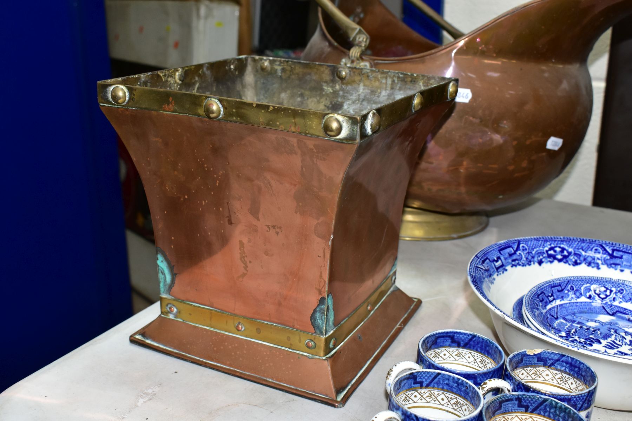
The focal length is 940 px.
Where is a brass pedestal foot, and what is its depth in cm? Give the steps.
Pixel: (440, 225)
Endpoints: (401, 225), (486, 224)
Apparent size = √((486 - 401)² + (225 - 224)²) = 85 px
Real size ≈ 10.0 cm
Distance = focal length · real size / apparent size = 940 · 10.0 / 85 = 110.6 cm
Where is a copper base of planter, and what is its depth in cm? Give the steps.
Pixel: (286, 361)
Endpoints: (132, 341), (390, 344)
Apparent size = √((390 - 132)² + (344 - 341)²) = 258 px
Real size ≈ 22.2 cm
Distance = focal length · real size / apparent size = 940 · 22.2 / 258 = 80.9 cm
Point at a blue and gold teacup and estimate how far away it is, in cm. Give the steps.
Pixel: (462, 354)
Endpoints: (418, 346), (504, 364)
Apparent size = √((504 - 418)² + (364 - 346)²) = 88 px
Real size ≈ 7.2 cm
Distance = focal length · real size / apparent size = 940 · 7.2 / 88 = 76.9 cm
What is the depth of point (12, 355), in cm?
123.4
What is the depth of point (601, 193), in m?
1.35
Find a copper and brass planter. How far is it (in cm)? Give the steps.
Pixel: (277, 213)
Endpoints: (259, 59), (300, 394)
Apparent size = √((300 - 259)² + (394 - 59)²) = 337 px
Real size ≈ 28.2 cm
Distance = focal length · real size / apparent size = 940 · 28.2 / 337 = 78.7 cm
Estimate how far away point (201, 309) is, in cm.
82.2
